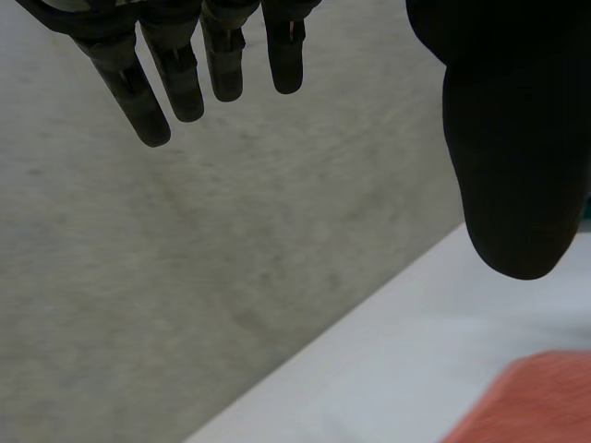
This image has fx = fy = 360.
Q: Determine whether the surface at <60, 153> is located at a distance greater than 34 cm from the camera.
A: Yep
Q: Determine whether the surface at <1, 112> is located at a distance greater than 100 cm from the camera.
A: Nope
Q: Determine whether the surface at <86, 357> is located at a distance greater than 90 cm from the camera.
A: Nope
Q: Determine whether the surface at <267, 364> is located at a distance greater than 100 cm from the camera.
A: Nope
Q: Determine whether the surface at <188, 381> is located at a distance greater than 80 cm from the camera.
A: Nope
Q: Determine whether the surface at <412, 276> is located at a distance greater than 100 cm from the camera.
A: Nope
